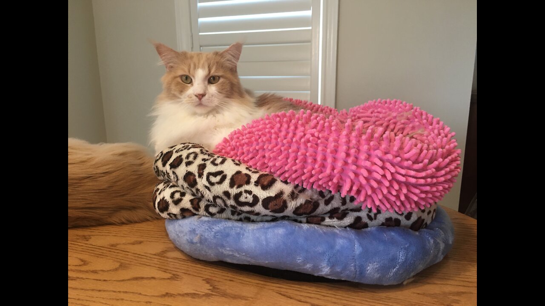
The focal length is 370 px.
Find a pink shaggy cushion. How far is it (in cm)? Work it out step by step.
Location: (354, 151)
Edges: (225, 138), (458, 164)
Apparent size = sqrt((458 - 225)**2 + (164 - 138)**2) = 234 px
Physical size ~ 36.8 cm
Depth = focal length * physical size / apparent size = 370 * 36.8 / 234 = 58.2 cm
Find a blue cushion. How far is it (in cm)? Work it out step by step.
Location: (318, 247)
Edges: (170, 236), (447, 252)
Apparent size = sqrt((447 - 170)**2 + (252 - 236)**2) = 277 px
Physical size ~ 43.5 cm
Depth = focal length * physical size / apparent size = 370 * 43.5 / 277 = 58.1 cm
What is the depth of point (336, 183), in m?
0.556
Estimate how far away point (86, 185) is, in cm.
84.1
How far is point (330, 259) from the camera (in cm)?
56.8
